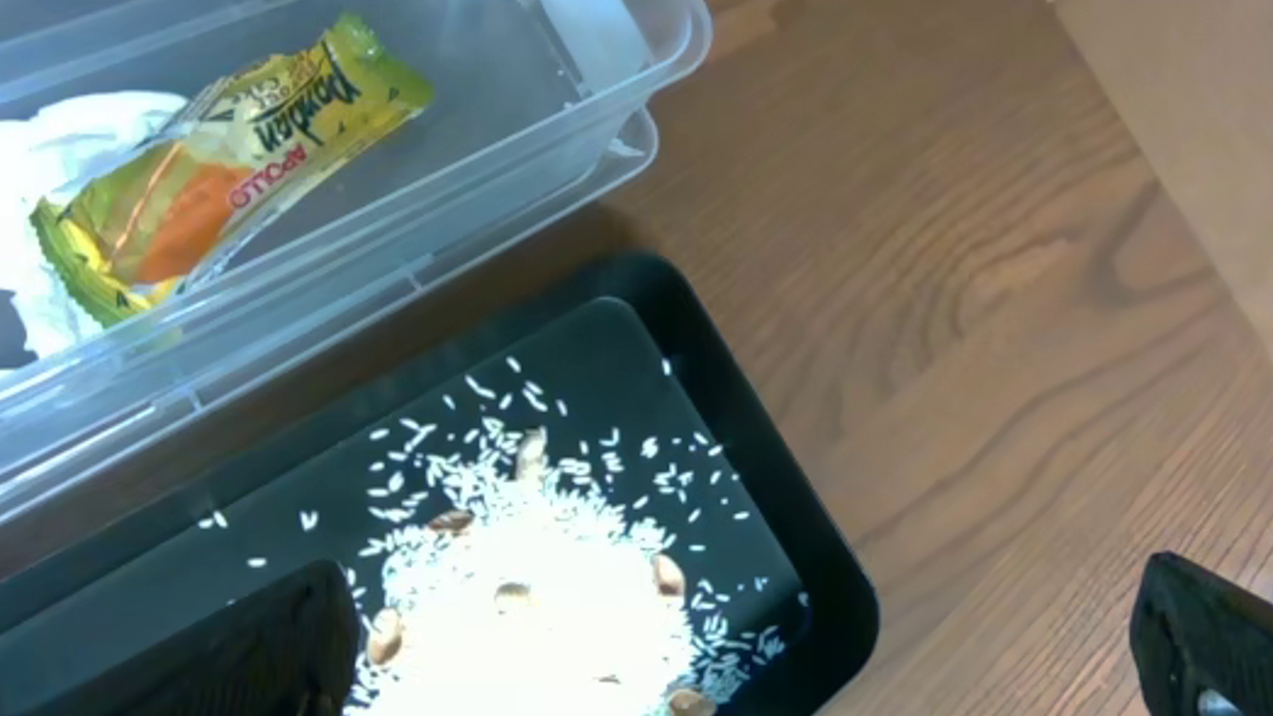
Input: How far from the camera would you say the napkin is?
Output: That's 240 millimetres.
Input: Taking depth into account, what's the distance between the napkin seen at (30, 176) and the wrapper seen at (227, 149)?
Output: They're about 53 millimetres apart.
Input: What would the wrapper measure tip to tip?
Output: It's about 132 millimetres long.
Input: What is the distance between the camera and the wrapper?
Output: Depth: 262 millimetres.
